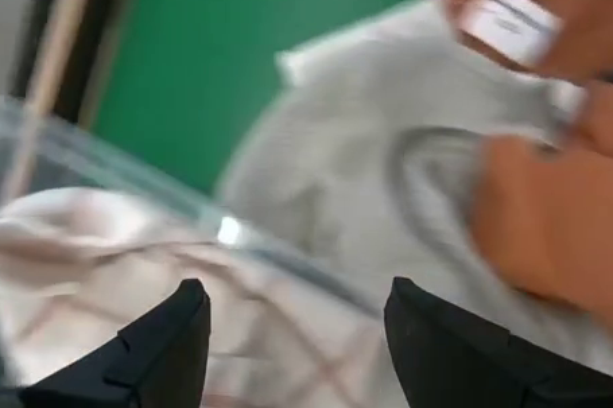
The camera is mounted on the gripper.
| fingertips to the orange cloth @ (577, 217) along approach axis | 0.11 m |
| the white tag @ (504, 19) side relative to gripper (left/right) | Right |
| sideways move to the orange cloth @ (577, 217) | 0.15 m to the right |
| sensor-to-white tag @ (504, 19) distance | 0.28 m |
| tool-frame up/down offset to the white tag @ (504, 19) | 0.09 m up |
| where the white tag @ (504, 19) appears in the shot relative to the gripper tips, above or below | Above |
